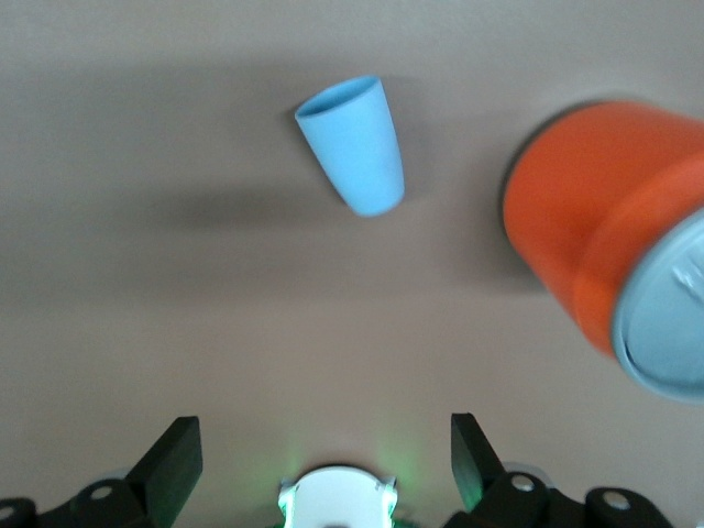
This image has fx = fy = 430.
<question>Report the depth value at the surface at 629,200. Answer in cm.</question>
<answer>26.4 cm</answer>
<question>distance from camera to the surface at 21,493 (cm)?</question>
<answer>68.3 cm</answer>
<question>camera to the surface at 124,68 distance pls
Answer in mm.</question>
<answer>373 mm</answer>
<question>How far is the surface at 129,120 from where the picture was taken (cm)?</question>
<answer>39.5 cm</answer>
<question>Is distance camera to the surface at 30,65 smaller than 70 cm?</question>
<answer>yes</answer>
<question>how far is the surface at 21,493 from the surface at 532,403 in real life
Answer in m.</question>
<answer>0.811 m</answer>
